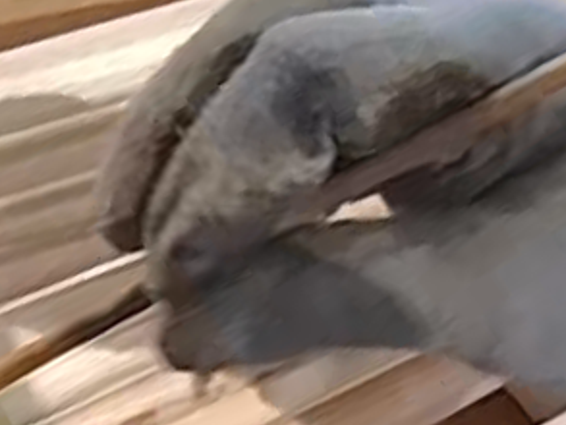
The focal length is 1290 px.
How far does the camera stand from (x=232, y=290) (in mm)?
217

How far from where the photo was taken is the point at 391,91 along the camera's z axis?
197 mm

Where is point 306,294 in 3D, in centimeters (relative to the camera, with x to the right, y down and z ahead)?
(0.4, 1.4, 21.4)

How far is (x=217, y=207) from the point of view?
0.659ft

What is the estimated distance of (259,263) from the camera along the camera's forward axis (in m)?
0.21

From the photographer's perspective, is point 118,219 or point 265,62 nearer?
point 265,62

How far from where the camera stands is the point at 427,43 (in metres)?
0.20

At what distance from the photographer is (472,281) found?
20.6cm

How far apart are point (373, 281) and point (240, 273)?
23 millimetres

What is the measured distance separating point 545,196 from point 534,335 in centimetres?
2.3

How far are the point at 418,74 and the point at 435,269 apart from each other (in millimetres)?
33

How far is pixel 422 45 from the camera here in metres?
0.20

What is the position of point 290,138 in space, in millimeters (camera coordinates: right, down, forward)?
(1, -11, 197)

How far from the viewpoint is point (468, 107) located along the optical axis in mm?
203

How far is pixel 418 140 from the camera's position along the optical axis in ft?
0.68

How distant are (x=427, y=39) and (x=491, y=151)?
22 mm

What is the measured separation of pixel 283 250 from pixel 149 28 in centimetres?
20.9

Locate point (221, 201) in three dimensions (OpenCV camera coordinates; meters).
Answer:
(-0.009, -0.002, 0.201)

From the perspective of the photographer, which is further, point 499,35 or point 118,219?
point 118,219
